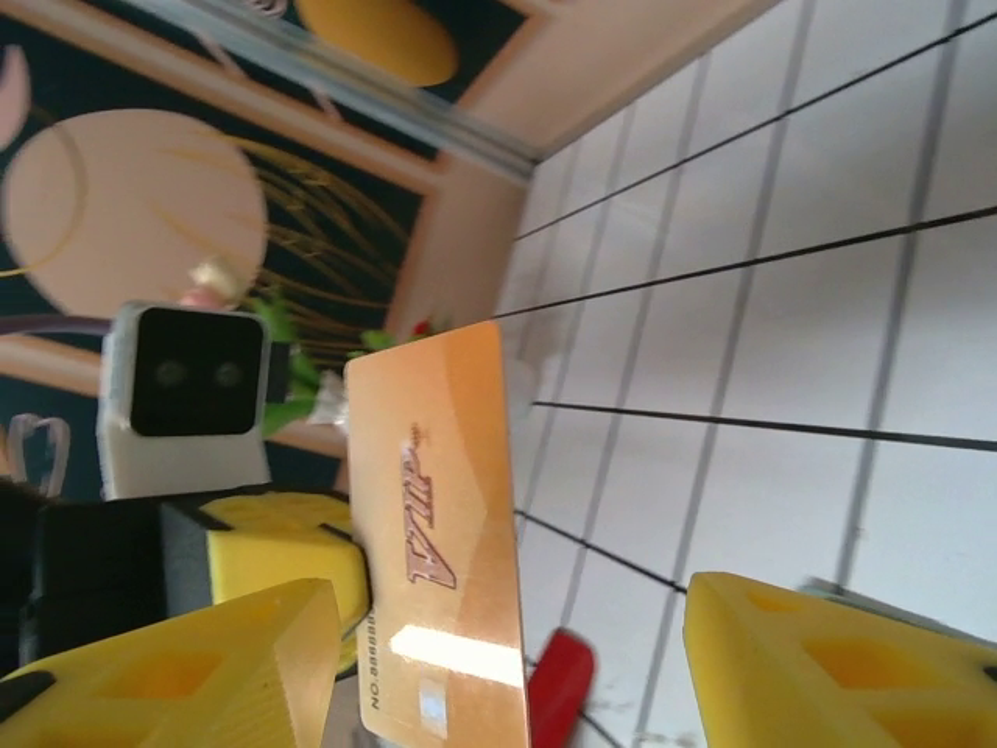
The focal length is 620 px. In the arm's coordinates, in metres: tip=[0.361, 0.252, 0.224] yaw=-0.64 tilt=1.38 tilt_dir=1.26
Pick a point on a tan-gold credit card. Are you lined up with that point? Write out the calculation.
Tan-gold credit card: at (430, 483)
Going straight down, the gripper lands: right of the image
Offset right in the image: about -0.021 m
Offset up in the image: about 0.032 m
Image right, in the arm's axes = (cos(yaw), sin(yaw)) = (cos(-0.64), sin(-0.64)) = (0.802, -0.597)
Image up, in the arm's axes = (-sin(yaw), cos(yaw)) = (0.597, 0.802)
Move = offset right * image right + offset up * image up = -0.021 * (0.802, -0.597) + 0.032 * (0.597, 0.802) = (0.002, 0.038) m
Goal = tip + move = (0.361, 0.252) + (0.002, 0.038) = (0.363, 0.290) m
Distance to move = sqrt(0.002^2 + 0.038^2) = 0.038 m
Lined up (within 0.02 m)? 0.038 >= 0.02, so no
